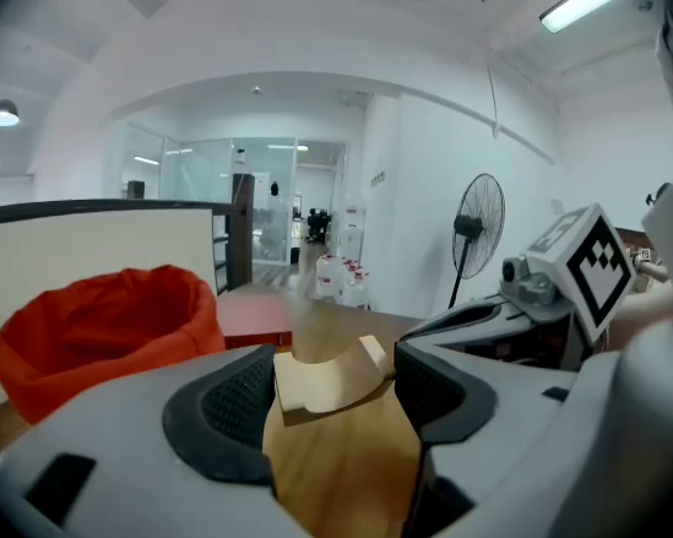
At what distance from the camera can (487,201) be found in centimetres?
111.3

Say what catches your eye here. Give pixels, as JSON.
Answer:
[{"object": "container", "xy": [103, 331]}, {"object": "arch block", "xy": [325, 384]}]

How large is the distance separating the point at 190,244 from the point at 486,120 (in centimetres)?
254.9

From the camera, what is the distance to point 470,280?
1470mm

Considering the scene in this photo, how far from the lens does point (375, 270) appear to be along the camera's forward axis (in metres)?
1.914

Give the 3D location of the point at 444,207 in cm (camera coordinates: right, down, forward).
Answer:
(92.5, -51.3, 139.9)

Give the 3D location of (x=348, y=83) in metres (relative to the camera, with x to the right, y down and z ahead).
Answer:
(0.107, -1.559, 1.133)

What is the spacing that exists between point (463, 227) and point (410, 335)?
140.1cm

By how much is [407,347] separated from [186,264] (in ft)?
2.967

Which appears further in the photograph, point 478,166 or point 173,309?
point 478,166

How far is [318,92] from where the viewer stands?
245.3 centimetres

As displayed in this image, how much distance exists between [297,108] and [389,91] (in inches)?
87.48

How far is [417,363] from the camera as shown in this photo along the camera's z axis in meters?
0.071

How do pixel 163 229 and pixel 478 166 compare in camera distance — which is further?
pixel 478 166

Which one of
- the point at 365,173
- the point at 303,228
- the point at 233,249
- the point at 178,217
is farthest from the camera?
the point at 303,228

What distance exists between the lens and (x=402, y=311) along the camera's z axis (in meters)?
1.661

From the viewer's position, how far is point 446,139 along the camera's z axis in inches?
48.87

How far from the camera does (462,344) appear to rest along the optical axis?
0.112 meters
